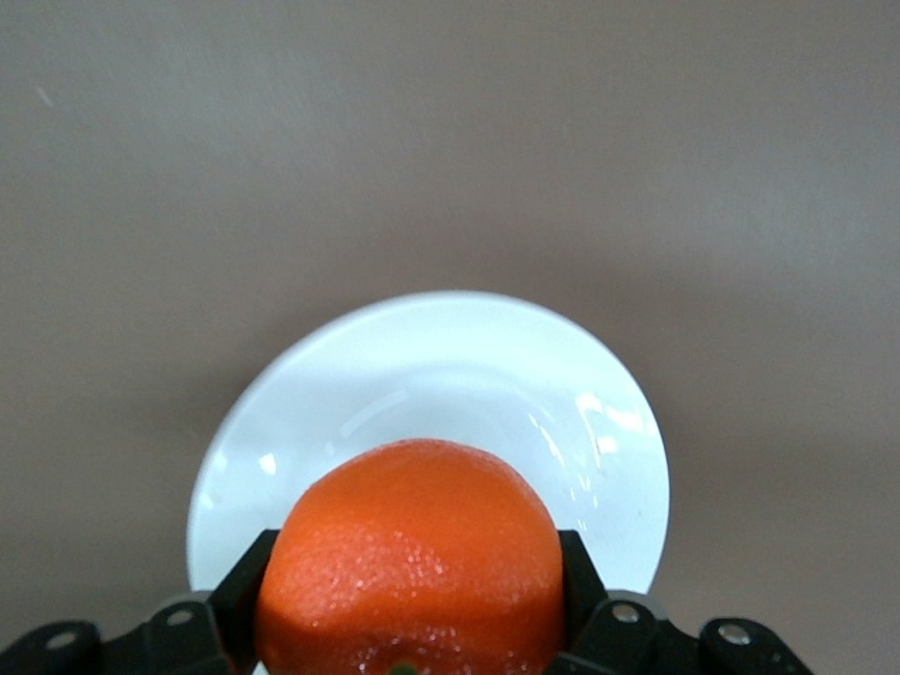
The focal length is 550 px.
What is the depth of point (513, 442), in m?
0.277
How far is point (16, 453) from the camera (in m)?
0.234
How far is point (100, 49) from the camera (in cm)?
21.8
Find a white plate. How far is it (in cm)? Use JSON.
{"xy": [485, 371], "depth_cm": 26.0}
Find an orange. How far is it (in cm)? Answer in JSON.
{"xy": [416, 561], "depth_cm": 11.5}
